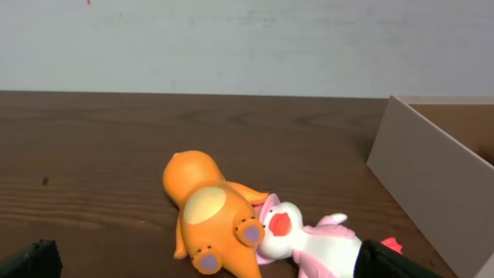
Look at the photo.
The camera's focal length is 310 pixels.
> Sweeping your eyes left to right across the picture, which one do you see second, the white duck toy near (323, 246) or the orange toy near (221, 232)?
Options: the orange toy | the white duck toy
the white duck toy
> Tap the white duck toy near (323, 246) on its side farthest from the orange toy near (221, 232). Does it scoot right or left as the camera sees it?
Options: right | left
left
